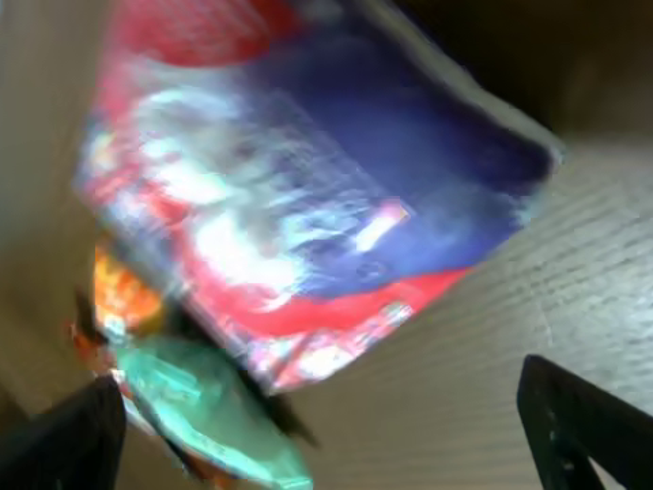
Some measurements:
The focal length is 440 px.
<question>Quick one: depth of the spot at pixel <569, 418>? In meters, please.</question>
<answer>Roughly 0.078 meters from the viewpoint.</answer>
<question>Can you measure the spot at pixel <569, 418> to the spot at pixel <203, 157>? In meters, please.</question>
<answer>Approximately 0.103 meters.</answer>
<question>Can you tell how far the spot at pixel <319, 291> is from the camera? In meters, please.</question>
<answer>The depth is 0.125 meters.</answer>
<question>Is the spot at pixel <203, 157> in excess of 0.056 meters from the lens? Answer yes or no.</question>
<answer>yes</answer>
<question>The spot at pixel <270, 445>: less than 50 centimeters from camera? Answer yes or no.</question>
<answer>yes</answer>
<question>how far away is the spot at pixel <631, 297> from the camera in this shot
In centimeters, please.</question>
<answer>Somewhere near 14.0 centimeters.</answer>
